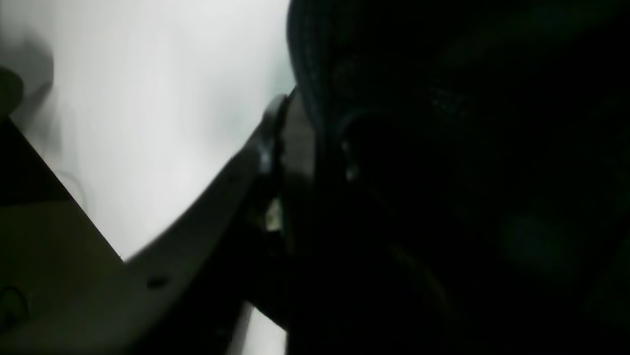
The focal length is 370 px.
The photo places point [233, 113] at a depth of 19 centimetres.
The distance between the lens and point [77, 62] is 25 centimetres.
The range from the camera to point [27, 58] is 27 centimetres.
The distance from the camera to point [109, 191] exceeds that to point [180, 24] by 3 centimetres.
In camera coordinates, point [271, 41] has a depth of 18 centimetres.
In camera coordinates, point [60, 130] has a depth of 26 centimetres.
